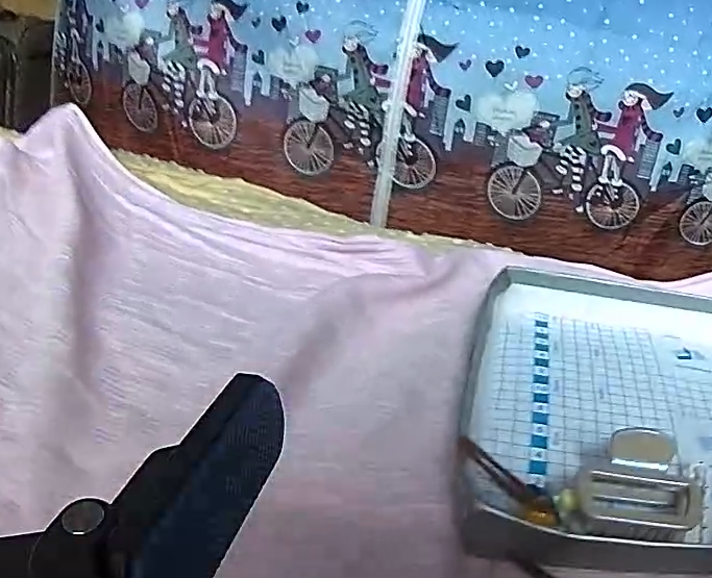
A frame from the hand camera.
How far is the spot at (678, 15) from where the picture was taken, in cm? Depth: 86.2 cm.
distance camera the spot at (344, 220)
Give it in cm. That's 61.8 cm.
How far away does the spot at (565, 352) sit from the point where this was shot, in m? Looks like 0.420 m.
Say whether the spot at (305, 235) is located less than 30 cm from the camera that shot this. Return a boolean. False
